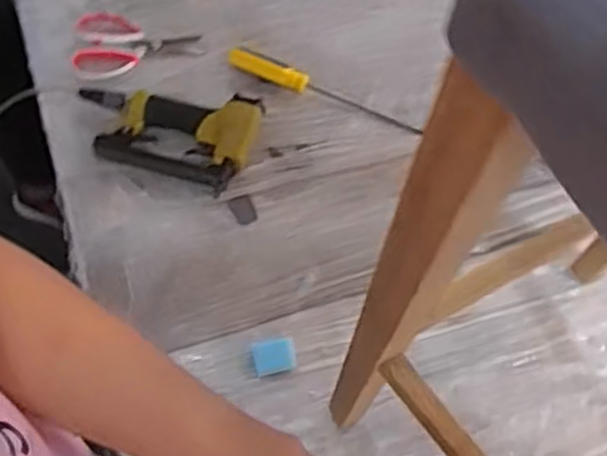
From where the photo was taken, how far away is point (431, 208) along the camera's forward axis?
426 millimetres

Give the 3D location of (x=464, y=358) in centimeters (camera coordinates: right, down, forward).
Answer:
(18.7, 15.2, 90.4)

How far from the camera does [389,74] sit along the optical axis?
1069 mm

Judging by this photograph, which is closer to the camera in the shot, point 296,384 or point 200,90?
point 296,384

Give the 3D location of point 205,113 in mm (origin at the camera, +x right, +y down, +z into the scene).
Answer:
(-128, -150, 1025)

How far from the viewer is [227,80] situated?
3.496ft

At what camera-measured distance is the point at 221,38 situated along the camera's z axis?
3.653ft

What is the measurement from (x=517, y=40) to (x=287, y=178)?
72.2 cm

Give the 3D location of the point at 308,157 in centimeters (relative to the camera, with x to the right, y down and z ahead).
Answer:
(0.7, -9.3, 102.0)

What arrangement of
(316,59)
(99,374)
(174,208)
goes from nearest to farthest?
(99,374)
(174,208)
(316,59)

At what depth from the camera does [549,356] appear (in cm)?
90.9

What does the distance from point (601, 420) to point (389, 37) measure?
0.577m

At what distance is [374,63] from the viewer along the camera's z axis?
108.4 cm

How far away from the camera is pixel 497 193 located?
0.394 metres

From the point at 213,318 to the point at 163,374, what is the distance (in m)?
0.476

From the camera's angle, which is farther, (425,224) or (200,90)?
(200,90)

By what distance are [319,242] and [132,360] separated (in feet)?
1.726

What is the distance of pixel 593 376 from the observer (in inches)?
34.67

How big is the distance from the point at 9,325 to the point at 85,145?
63.3 cm

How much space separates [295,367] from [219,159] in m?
0.284

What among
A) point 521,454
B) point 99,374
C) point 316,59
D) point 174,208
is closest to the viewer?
point 99,374

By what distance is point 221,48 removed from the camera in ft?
3.622

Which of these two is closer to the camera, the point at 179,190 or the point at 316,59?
the point at 179,190
